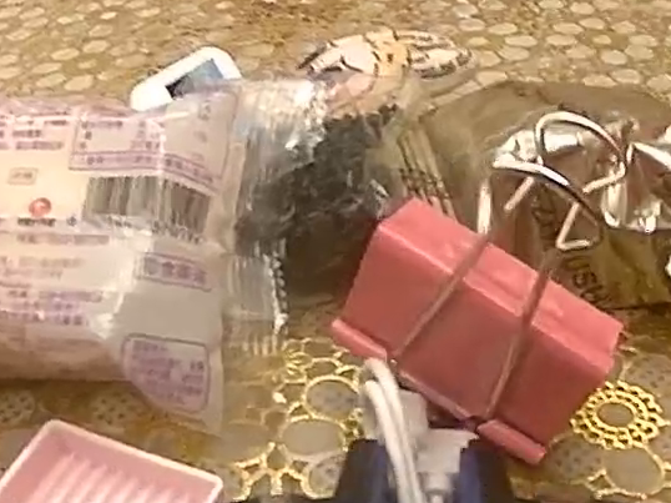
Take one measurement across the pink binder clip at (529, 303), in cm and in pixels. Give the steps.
True span ≈ 5.1 cm
Opposite edges: (393, 213), (613, 359)
Span in the image = √((613 - 393)² + (359 - 213)²) = 264 px
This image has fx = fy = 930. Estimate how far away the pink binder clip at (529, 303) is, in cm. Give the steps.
Distance = focal length · true span / span in the image = 930 · 5.1 / 264 = 18.0 cm
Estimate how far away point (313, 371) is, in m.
0.212
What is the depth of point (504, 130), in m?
0.220
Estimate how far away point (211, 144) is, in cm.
20.1
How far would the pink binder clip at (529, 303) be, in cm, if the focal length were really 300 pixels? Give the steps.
Distance = focal length · true span / span in the image = 300 · 5.1 / 264 = 5.8 cm
